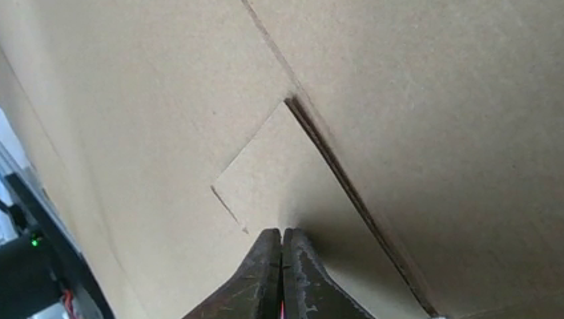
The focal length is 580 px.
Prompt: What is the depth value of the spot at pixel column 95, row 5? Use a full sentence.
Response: From the viewpoint of this photo, the spot at pixel column 95, row 5 is 20.6cm away.

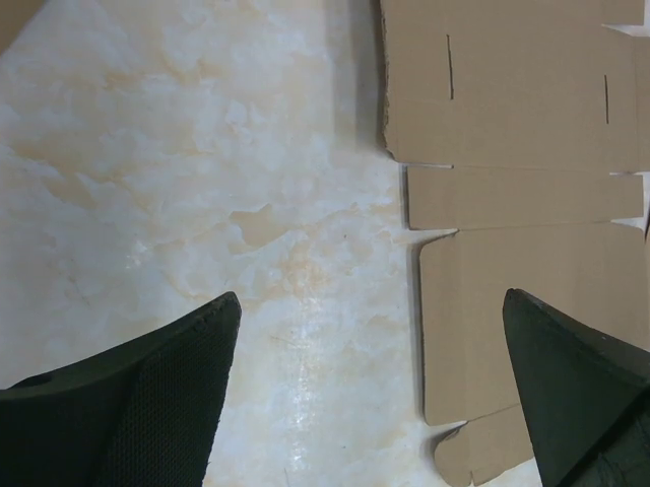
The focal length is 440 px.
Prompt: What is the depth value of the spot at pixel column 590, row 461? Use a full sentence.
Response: From the viewpoint of this photo, the spot at pixel column 590, row 461 is 8.4cm away.

